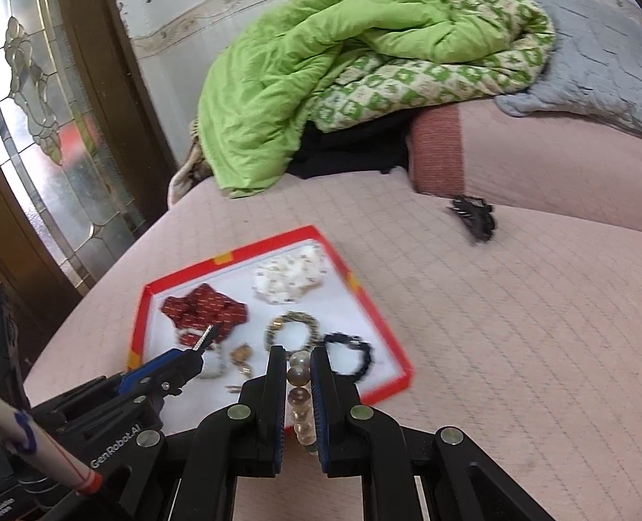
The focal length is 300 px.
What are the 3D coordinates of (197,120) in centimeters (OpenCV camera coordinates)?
(-31.2, -37.1, 65.2)

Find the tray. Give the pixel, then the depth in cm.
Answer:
(345, 313), 31.1 cm

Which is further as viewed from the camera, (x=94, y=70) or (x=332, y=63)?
(x=94, y=70)

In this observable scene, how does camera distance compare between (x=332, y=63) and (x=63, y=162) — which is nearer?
(x=332, y=63)

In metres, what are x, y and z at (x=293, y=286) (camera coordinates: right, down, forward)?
(-0.029, 0.027, 0.308)

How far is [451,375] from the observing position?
240 mm

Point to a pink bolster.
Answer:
[538, 159]

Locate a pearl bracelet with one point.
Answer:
(299, 396)

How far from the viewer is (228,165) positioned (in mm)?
567

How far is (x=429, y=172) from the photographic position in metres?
0.52

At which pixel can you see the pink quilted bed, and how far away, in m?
(515, 331), 0.258 m

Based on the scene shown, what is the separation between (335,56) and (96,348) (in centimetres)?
69.5

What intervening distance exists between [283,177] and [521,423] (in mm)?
582

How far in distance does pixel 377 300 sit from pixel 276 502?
9.20 inches

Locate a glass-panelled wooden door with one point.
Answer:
(27,107)

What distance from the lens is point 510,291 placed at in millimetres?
301

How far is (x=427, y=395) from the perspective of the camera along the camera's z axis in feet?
0.76

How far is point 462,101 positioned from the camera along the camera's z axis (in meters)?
0.44

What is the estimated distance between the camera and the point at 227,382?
0.26 meters

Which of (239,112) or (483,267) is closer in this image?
(483,267)

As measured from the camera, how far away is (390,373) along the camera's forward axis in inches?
9.71

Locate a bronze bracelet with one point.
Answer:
(292, 331)

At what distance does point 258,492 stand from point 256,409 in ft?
0.58
